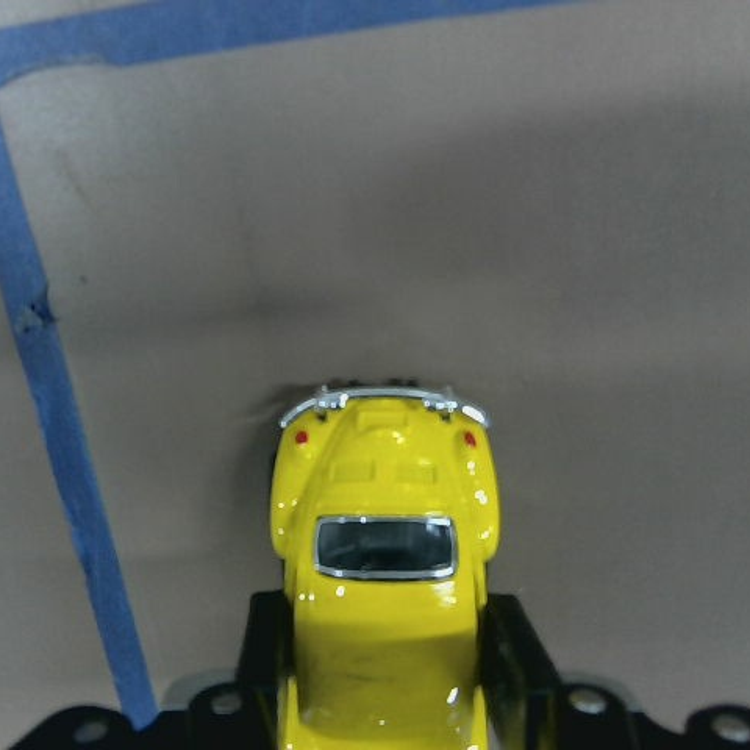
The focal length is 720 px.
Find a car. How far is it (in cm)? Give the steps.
Pixel: (382, 492)
Edge pixels: (285, 567), (486, 567)
Size in pixels = 486 - 285 = 201 px
Real size: about 3.9 cm
Depth = focal length * real size / size in pixels = 720 * 3.9 / 201 = 14.0 cm
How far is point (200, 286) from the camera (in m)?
0.149
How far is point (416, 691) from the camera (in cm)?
12.8
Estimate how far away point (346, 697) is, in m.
0.111
